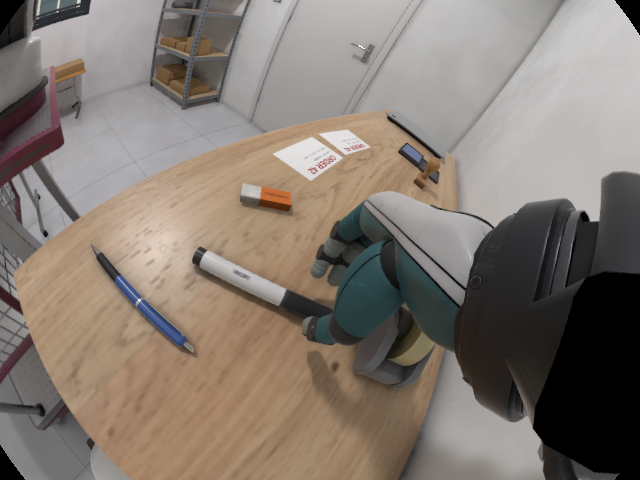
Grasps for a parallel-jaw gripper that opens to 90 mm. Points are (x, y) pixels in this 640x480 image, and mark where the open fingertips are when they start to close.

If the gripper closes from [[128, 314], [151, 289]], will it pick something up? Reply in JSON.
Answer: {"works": true}

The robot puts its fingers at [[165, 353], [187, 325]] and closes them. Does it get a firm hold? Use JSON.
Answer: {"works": false, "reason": "off_balance"}

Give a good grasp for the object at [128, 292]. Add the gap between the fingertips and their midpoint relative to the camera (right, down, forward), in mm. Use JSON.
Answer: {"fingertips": [[122, 310], [145, 283]], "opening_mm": 32, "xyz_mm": [-153, 47, 141]}

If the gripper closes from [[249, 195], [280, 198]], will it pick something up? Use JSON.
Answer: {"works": false, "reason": "too_narrow"}

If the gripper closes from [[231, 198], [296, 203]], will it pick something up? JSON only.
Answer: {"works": true}

